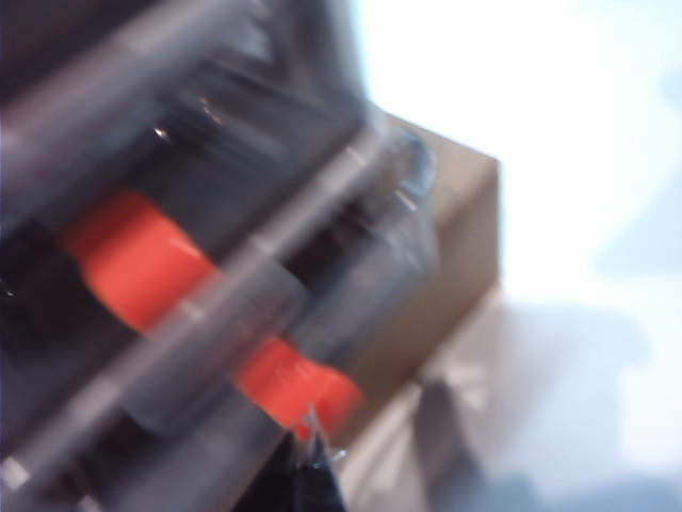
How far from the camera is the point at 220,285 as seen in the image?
95 millimetres

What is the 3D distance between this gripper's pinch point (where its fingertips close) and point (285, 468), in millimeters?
11

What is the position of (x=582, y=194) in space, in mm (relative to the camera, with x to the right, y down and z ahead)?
(124, -34, 261)

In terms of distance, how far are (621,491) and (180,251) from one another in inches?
7.32

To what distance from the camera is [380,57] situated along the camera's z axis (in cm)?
37.7

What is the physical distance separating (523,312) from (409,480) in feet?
0.306

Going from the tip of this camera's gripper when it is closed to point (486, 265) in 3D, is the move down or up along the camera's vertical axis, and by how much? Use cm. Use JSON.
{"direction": "up", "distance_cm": 3.4}

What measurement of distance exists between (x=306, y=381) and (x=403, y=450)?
11.4 cm

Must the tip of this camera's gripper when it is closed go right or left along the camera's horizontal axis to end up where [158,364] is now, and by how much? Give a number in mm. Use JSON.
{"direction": "left", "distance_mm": 28}

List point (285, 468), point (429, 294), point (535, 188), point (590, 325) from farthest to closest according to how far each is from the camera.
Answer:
point (535, 188) > point (590, 325) > point (429, 294) > point (285, 468)

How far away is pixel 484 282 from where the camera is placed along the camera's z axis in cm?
22.4

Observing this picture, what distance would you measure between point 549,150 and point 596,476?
0.577 feet

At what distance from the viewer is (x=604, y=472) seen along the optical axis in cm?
18.8

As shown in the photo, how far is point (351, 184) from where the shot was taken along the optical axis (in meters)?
0.105

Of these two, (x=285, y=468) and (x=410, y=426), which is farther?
(x=410, y=426)

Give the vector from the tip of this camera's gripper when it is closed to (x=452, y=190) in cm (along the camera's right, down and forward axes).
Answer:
(4.5, -6.1, 7.3)

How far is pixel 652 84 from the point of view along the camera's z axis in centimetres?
29.2

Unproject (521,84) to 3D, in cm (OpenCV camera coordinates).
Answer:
(11.3, -11.3, 32.0)

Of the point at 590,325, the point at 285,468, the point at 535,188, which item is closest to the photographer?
the point at 285,468

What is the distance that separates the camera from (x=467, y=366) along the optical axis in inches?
8.83

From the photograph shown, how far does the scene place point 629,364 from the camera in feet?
0.679

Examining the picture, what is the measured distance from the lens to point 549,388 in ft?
0.688

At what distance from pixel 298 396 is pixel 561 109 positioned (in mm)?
263

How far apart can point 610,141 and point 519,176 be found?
0.054m

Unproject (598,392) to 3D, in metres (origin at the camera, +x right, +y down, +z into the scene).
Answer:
(0.104, 0.057, 0.204)

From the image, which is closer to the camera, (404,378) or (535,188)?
(404,378)
